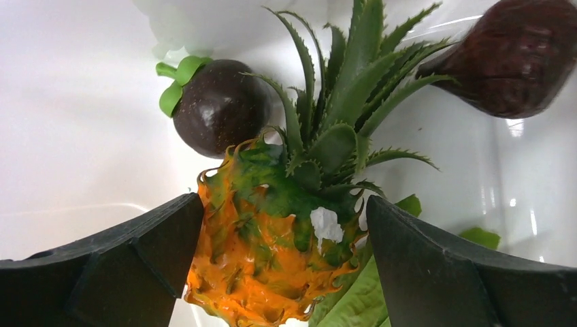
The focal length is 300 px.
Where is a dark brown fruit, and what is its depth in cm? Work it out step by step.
Location: (520, 54)
Edges: (479, 20), (548, 104)
Size in pixels = √((548 - 479)² + (104 - 20)²) = 109 px
True size ≈ 4.3 cm
Distance = focal length · true size / size in pixels = 300 · 4.3 / 109 = 11.8 cm
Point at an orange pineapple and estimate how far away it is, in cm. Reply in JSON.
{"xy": [272, 266], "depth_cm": 11.8}
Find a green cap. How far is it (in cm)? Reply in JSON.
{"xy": [186, 70], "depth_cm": 17.0}
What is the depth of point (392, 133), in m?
0.18
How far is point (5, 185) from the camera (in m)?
0.16
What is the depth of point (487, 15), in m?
0.12
